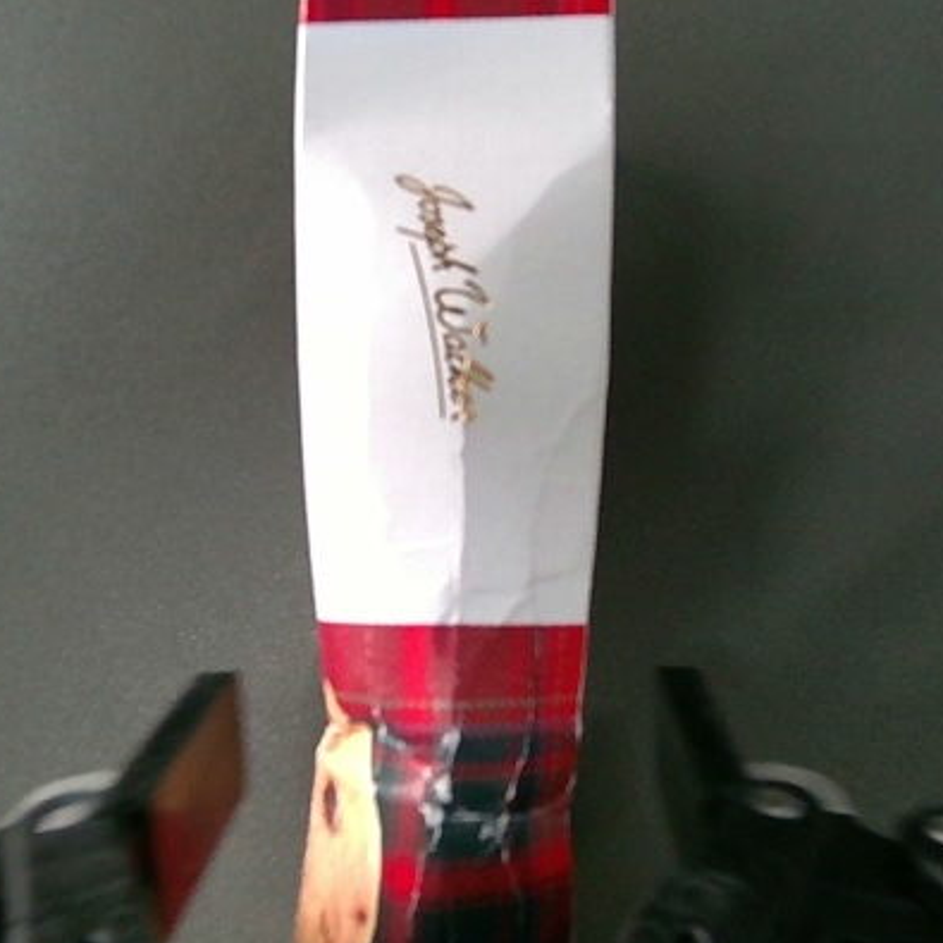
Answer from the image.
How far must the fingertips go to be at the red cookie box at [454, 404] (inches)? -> I'd put it at 3.1 in.
